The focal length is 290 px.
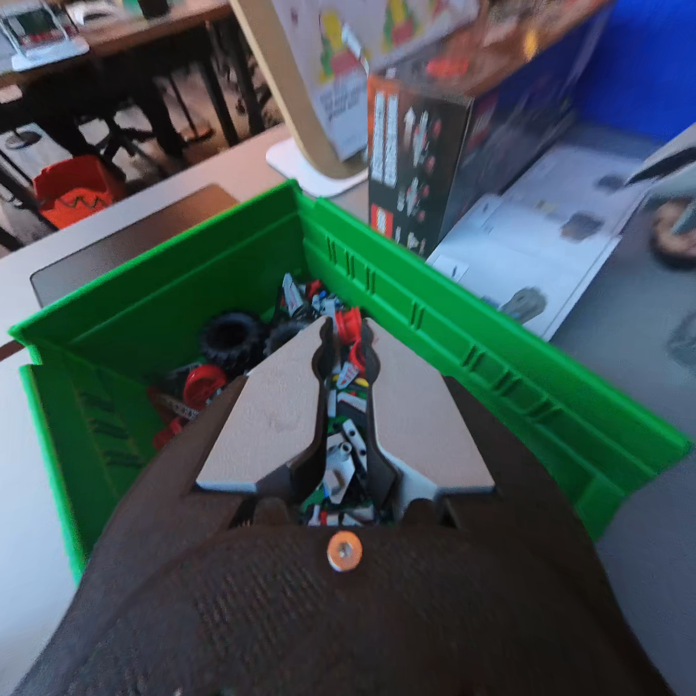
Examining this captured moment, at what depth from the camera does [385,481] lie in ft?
0.238

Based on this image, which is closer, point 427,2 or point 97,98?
point 427,2

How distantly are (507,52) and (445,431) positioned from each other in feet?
1.016

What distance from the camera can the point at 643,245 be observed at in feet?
0.994

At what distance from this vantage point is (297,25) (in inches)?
9.37

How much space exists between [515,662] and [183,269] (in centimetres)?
25.5

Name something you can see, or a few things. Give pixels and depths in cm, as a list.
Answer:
- closed grey laptop [133,228]: 38.2 cm
- green bin [489,361]: 17.4 cm
- booklet [527,241]: 26.9 cm

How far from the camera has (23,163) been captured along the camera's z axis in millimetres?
2024

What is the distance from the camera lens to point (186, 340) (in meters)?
0.256

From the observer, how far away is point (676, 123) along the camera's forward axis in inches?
14.57

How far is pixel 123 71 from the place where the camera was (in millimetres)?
1105

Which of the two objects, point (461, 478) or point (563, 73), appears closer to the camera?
point (461, 478)

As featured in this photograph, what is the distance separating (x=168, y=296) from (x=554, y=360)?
0.835 ft

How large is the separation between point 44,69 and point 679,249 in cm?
162.0

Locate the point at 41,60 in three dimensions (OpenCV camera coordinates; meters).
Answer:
(-0.964, -0.903, 0.918)

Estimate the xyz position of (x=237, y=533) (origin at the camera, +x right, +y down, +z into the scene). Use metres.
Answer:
(-0.020, 0.033, 0.052)

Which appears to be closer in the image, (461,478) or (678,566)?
(461,478)

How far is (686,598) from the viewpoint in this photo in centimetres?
16.9
